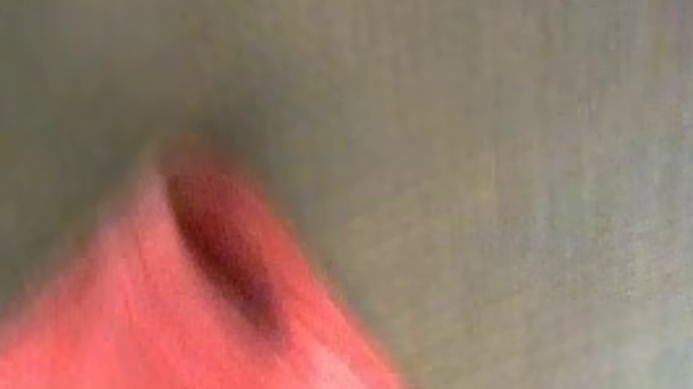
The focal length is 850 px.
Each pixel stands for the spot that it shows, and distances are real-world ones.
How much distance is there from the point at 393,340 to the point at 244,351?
0.026 meters

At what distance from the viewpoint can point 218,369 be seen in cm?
15.2

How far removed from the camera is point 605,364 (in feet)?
0.470

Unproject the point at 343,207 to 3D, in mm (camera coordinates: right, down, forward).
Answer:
(-1, 2, 151)

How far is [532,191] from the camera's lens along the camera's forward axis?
0.478 feet

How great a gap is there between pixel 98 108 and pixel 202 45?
2.4 centimetres

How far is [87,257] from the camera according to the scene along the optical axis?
15.9 centimetres

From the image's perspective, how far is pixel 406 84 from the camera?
149 mm

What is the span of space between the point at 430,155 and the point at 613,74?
0.030m

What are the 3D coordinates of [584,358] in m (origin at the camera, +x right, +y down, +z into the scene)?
(0.037, 0.027, 0.144)

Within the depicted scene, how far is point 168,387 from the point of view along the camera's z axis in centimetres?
15.3

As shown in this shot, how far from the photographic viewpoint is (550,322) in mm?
145

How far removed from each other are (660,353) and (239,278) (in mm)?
69

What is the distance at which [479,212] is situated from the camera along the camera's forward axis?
14.7 centimetres

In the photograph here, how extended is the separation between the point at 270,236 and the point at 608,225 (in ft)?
0.179

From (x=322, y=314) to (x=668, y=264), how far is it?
0.178 feet

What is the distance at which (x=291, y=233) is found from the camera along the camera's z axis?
15.2cm

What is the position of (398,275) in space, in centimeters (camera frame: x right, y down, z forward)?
(0.8, 1.4, 14.9)
